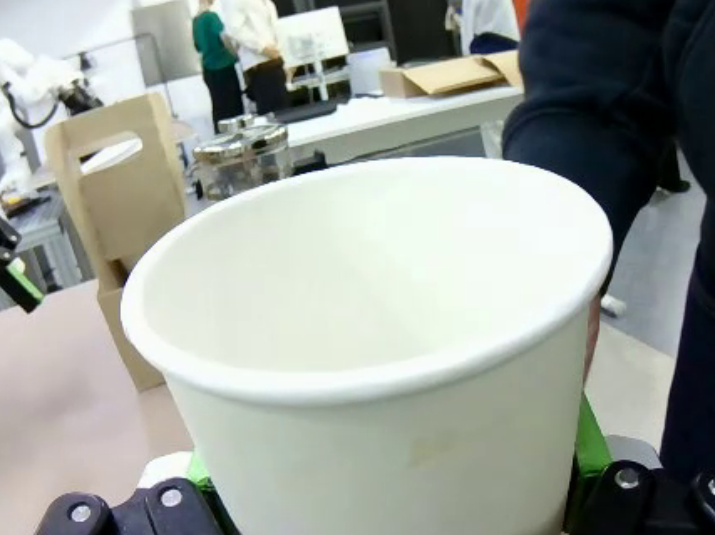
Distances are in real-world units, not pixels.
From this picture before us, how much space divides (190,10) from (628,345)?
5419 millimetres

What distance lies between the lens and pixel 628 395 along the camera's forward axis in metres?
1.60

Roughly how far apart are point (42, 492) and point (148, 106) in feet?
1.09

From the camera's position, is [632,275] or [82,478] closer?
[82,478]

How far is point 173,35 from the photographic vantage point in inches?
223.15

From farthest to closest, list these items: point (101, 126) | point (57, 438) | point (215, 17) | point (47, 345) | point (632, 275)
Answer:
point (215, 17) > point (632, 275) > point (47, 345) > point (101, 126) > point (57, 438)

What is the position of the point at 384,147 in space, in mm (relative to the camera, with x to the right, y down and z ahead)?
(66, -297, 1501)

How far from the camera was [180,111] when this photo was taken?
5844 millimetres

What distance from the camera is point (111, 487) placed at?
14.67 inches

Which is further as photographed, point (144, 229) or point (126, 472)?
point (144, 229)

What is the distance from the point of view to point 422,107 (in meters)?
1.56

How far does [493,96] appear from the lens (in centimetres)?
156.6

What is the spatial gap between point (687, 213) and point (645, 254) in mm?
514

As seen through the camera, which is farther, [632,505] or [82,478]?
[82,478]

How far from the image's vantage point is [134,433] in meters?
0.43

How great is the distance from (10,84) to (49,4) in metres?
4.27

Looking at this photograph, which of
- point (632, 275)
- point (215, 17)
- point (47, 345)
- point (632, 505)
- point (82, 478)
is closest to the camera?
point (632, 505)

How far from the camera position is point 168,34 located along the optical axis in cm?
564.8

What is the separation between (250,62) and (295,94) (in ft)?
3.56

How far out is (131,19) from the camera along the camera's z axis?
5511 millimetres

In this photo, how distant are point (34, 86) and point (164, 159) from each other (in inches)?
69.09

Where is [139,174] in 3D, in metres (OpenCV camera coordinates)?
(-0.194, -0.081, 0.518)

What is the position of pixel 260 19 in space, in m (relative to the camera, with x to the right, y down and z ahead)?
(-0.670, -1.673, 3.874)
